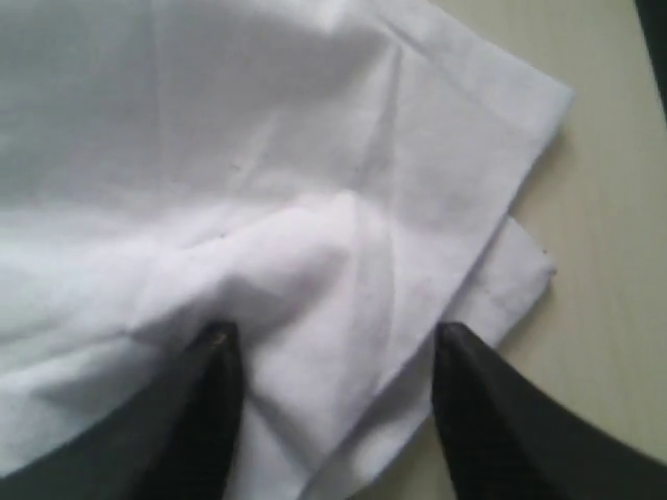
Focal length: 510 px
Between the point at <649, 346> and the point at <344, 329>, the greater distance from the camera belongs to the point at <649, 346>.
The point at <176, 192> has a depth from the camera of 12.2 centimetres.
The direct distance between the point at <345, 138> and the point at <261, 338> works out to 5.4 centimetres.
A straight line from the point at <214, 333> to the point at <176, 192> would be 3.6 centimetres long.
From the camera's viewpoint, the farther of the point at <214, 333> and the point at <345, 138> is the point at <345, 138>.
